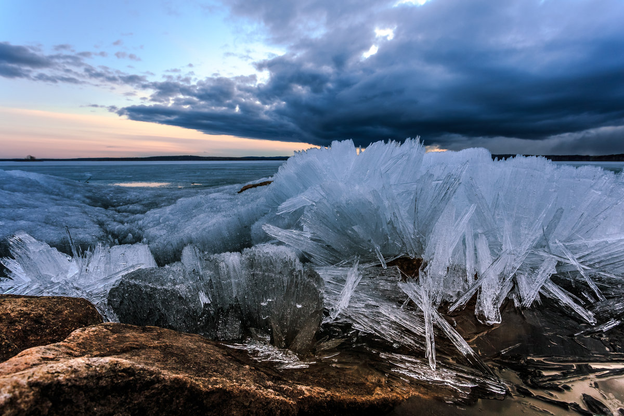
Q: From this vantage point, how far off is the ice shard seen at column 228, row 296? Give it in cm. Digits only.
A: 75.9
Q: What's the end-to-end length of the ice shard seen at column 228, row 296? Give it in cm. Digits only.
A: 48.0
